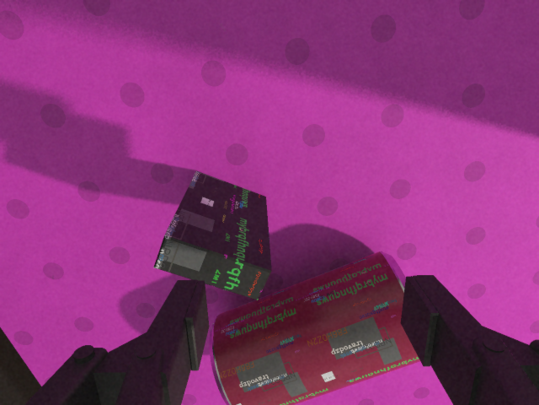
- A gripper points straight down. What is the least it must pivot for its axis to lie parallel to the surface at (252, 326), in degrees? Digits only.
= 18
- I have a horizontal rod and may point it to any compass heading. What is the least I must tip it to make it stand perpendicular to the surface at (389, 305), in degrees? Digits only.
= 45
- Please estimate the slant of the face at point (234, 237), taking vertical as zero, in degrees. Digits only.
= 0
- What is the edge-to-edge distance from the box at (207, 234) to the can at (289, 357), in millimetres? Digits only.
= 42
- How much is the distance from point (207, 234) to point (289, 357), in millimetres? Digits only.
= 91
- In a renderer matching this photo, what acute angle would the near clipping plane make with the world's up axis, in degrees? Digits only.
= 67
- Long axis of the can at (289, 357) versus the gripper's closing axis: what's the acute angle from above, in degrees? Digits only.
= 23
